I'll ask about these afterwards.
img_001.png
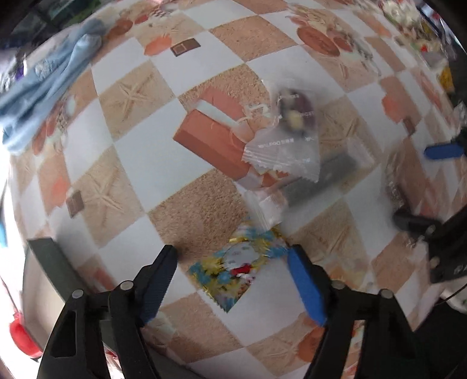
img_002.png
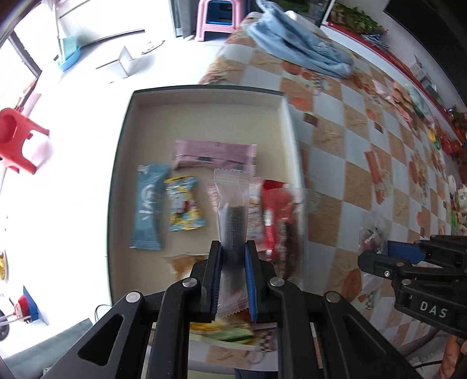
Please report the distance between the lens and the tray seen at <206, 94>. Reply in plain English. The tray seen at <206, 94> is at a depth of 229 mm.
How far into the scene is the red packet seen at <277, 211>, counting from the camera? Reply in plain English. The image puts the red packet seen at <277, 211> at a depth of 192 mm.
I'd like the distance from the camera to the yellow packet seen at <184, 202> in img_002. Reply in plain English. The z-distance from the camera to the yellow packet seen at <184, 202> in img_002 is 204 mm.
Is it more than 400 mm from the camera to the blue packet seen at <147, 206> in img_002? no
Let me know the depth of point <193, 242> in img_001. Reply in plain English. The camera is separated from point <193, 242> in img_001 by 105 mm.
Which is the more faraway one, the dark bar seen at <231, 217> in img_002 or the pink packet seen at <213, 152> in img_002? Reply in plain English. Comparing how far the dark bar seen at <231, 217> in img_002 and the pink packet seen at <213, 152> in img_002 are from the camera, the farther is the pink packet.
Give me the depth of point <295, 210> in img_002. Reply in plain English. The image puts point <295, 210> in img_002 at a depth of 196 mm.
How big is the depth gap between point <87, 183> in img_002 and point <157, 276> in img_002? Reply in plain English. Subtracting the depth of point <157, 276> in img_002 from that of point <87, 183> in img_002 gives 580 mm.
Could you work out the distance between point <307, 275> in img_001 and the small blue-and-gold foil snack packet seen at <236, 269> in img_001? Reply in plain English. Going straight from point <307, 275> in img_001 to the small blue-and-gold foil snack packet seen at <236, 269> in img_001 covers 40 mm.
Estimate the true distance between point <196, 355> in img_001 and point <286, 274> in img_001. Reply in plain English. The segment joining point <196, 355> in img_001 and point <286, 274> in img_001 has a length of 97 mm.
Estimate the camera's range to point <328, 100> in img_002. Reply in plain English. Point <328, 100> in img_002 has a depth from the camera of 284 mm.
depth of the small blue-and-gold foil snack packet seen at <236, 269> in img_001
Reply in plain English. From where the picture was taken, the small blue-and-gold foil snack packet seen at <236, 269> in img_001 is about 98 mm away.
